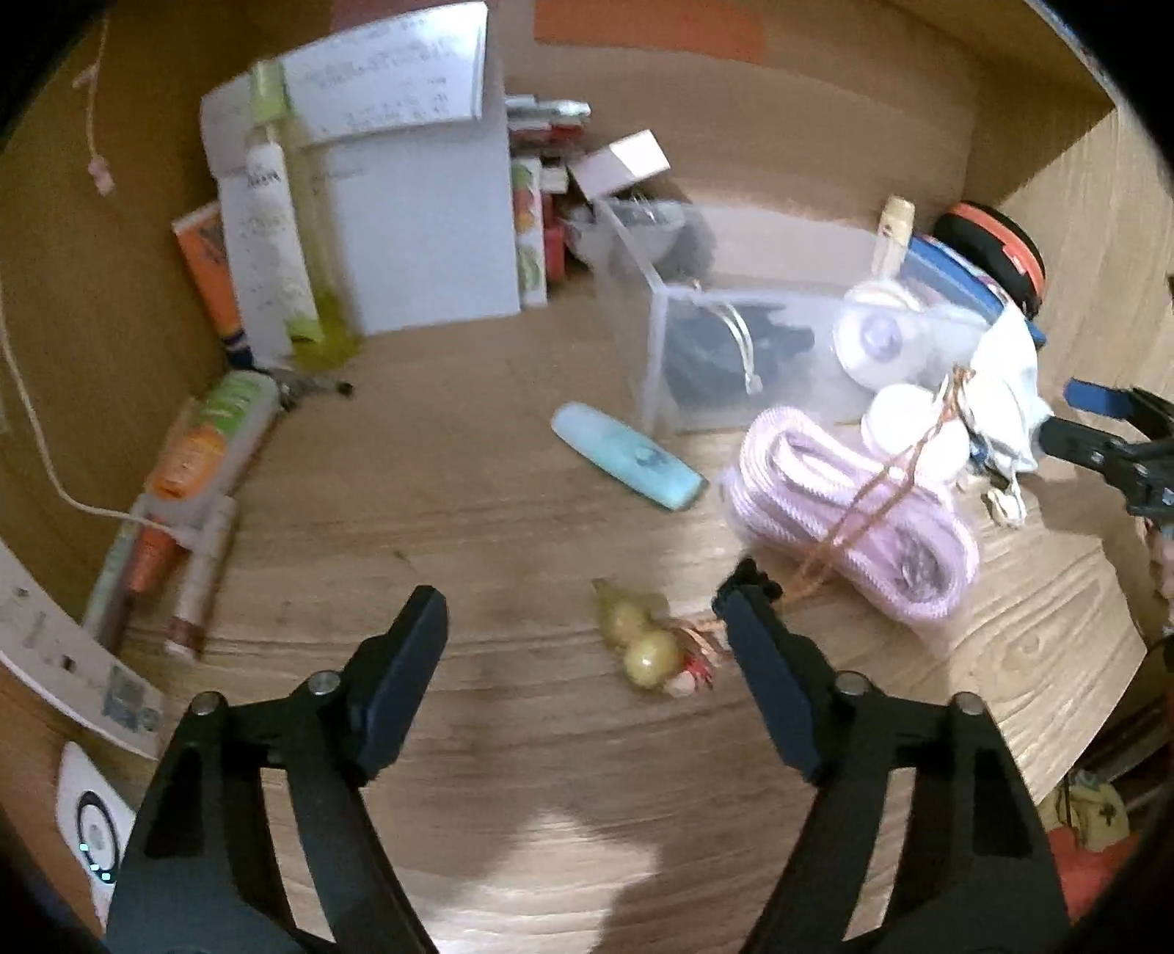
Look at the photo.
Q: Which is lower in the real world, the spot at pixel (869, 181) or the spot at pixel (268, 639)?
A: The spot at pixel (268, 639)
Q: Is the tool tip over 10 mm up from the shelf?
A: Yes
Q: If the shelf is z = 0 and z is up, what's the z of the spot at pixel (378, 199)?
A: 98 mm
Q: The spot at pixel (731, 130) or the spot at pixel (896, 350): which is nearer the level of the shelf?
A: The spot at pixel (896, 350)
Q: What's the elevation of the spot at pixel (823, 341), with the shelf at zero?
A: 55 mm
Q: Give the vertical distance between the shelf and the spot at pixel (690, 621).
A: 0 mm
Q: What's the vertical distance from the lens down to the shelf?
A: 142 mm
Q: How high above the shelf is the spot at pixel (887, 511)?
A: 22 mm
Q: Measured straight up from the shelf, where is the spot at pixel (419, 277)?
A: 37 mm
